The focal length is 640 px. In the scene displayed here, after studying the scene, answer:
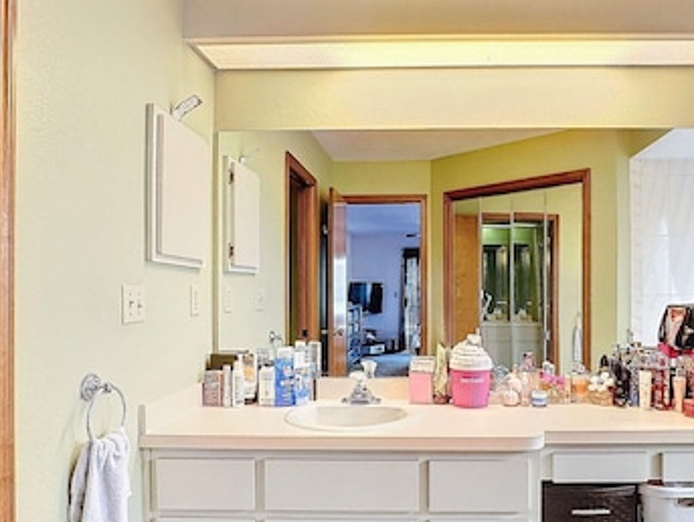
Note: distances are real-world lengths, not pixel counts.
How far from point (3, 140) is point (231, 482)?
116 cm

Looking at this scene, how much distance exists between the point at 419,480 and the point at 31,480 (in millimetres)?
1049

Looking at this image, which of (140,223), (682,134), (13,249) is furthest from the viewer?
(682,134)

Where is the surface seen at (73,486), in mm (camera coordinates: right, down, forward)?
(-688, 580, 1706)

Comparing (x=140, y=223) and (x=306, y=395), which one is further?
(x=306, y=395)

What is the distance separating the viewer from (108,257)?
74.3 inches

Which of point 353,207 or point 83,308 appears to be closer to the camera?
point 83,308

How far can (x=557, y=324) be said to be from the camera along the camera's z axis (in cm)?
252

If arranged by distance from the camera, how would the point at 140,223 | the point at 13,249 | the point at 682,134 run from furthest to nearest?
1. the point at 682,134
2. the point at 140,223
3. the point at 13,249

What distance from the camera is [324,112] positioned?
8.80ft

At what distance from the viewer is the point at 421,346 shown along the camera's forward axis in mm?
2643

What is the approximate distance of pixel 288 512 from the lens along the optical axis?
2.00m

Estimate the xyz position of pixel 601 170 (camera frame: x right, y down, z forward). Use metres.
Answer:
(1.05, -0.37, 2.53)

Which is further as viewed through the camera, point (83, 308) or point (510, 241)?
point (510, 241)

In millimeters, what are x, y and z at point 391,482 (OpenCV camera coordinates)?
(144, 695, 1966)

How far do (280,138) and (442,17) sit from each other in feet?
2.71

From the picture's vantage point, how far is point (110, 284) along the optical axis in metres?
1.89

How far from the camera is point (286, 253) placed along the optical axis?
9.18 feet

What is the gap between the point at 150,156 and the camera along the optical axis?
214cm

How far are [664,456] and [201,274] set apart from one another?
70.6 inches

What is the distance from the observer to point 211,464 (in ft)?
6.72

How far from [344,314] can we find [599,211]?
3.75 feet

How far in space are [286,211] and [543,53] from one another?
48.2 inches
